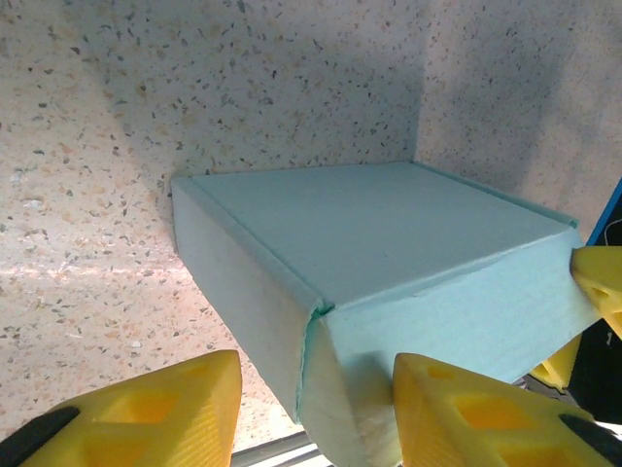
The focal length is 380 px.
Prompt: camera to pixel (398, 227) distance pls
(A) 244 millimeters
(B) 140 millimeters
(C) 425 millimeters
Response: B

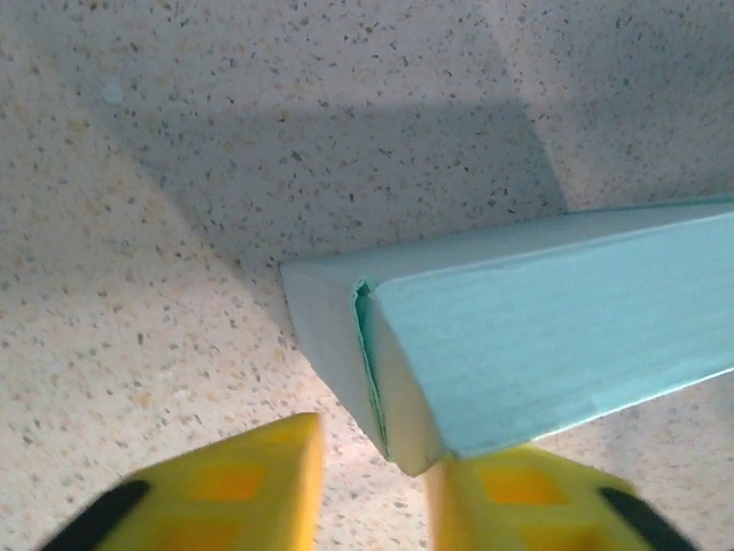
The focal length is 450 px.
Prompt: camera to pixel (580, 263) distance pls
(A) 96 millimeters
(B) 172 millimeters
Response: A

